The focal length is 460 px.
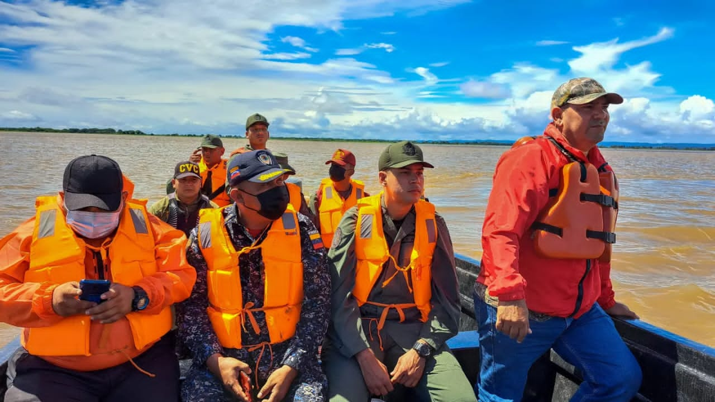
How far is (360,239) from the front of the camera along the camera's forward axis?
2539mm

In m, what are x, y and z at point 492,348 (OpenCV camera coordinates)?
(0.66, 0.72, 2.24)

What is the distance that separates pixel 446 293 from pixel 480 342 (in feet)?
1.11

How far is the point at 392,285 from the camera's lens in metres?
2.56

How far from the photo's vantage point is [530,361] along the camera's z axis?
226 cm

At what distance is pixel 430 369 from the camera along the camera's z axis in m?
2.38

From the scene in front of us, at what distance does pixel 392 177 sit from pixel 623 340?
153cm

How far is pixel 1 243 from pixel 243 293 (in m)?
1.05

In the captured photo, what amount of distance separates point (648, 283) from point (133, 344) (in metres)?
6.73

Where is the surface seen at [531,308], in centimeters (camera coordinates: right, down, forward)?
(84, 52, 223)

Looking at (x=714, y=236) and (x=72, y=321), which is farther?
(x=714, y=236)

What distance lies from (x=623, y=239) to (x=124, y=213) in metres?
9.30

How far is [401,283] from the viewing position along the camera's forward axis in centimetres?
256

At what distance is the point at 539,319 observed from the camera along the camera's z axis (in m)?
2.23

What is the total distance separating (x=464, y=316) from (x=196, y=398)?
7.33 feet

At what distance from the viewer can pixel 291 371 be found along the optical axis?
2.18 m

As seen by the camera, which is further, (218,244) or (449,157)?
(449,157)

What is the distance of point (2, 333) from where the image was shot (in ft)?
15.9

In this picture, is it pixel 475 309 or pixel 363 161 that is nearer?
pixel 475 309

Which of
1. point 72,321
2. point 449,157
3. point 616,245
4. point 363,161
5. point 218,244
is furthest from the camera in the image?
point 449,157

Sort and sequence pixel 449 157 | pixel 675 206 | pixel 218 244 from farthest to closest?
pixel 449 157 > pixel 675 206 > pixel 218 244

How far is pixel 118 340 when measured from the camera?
2.02 m

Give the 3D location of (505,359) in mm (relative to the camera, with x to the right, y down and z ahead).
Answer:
(707, 760, 2207)
